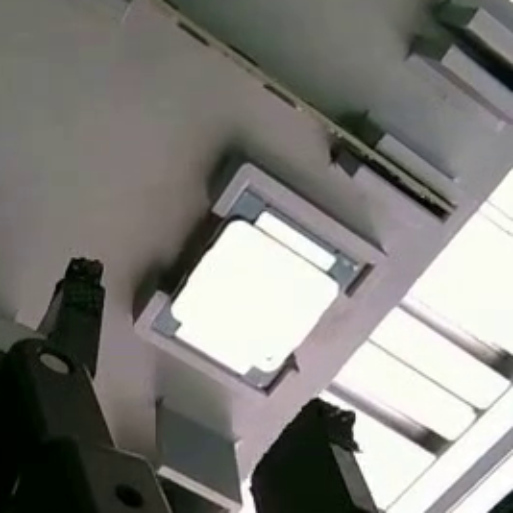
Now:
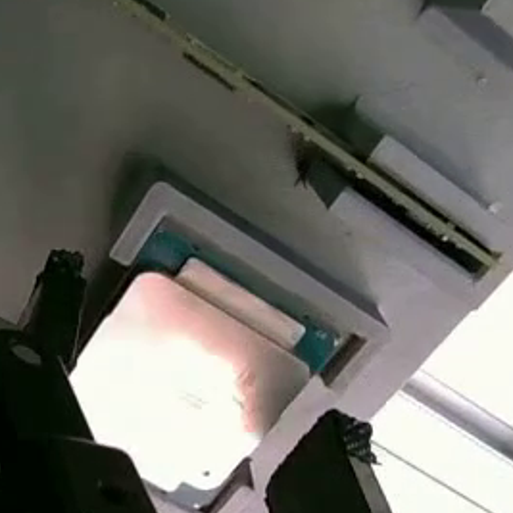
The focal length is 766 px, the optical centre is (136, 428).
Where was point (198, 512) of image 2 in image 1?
[261, 389]
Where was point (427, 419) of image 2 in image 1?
[415, 329]
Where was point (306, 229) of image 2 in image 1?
[337, 193]
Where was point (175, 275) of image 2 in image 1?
[254, 223]
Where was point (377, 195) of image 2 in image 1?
[381, 169]
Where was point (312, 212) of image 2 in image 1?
[341, 181]
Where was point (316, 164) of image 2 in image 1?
[342, 152]
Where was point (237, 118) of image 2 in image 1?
[293, 123]
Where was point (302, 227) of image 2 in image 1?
[335, 191]
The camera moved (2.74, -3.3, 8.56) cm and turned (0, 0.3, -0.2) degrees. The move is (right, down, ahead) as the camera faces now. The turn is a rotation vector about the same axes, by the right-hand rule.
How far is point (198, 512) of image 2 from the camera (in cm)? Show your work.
Match in image 1: (261, 389)
Lens distortion: small
Without the rotation = (261, 389) rotated by (0, -0.3, 0.2) degrees = (257, 389)
Disparity in y = 389 - 512 = -123 px
Pixels from centre = 389 - 428 = -39 px
Depth = (focal length * move down - pixels from centre * move ahead) / disparity = (766 * (-3.3) - (-39) * 8.56) / (-123) = (-2527.8 - (-333.84)) / (-123) = -2193.96 / (-123) = 17.8 cm
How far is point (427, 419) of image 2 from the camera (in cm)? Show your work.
Match in image 1: (415, 329)
Lens distortion: small
Without the rotation = (415, 329) rotated by (0, -0.3, 0.2) degrees = (411, 330)
Disparity in y = 330 - 419 = -89 px
Pixels from centre = 330 - 428 = -98 px
Depth = (focal length * move down - pixels from centre * move ahead) / disparity = (766 * (-3.3) - (-98) * 8.56) / (-89) = (-2527.8 - (-838.88)) / (-89) = -1688.92 / (-89) = 19.0 cm
